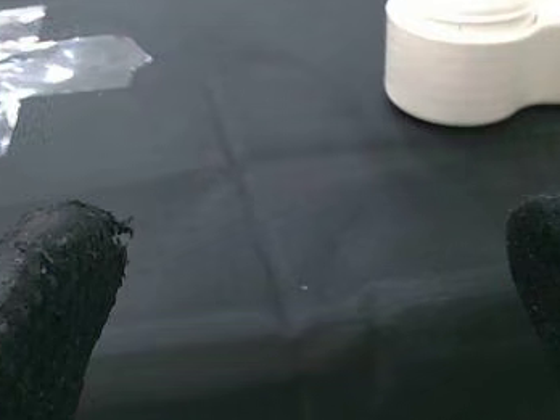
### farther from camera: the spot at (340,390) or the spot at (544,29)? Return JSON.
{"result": "spot at (544,29)"}

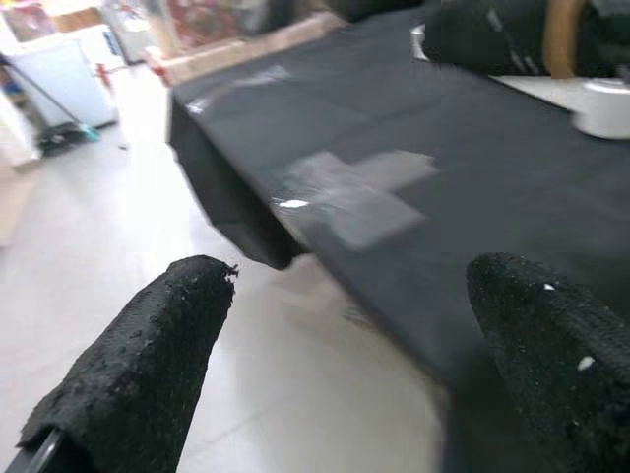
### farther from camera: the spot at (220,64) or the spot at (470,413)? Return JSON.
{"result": "spot at (220,64)"}

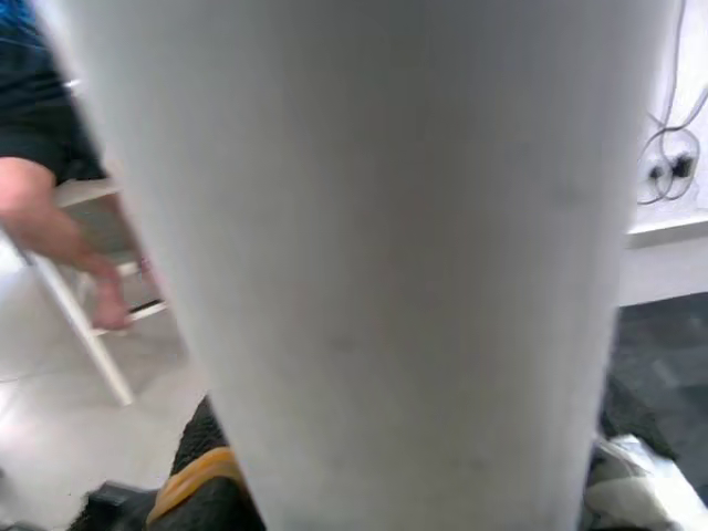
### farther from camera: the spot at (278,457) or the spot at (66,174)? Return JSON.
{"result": "spot at (66,174)"}

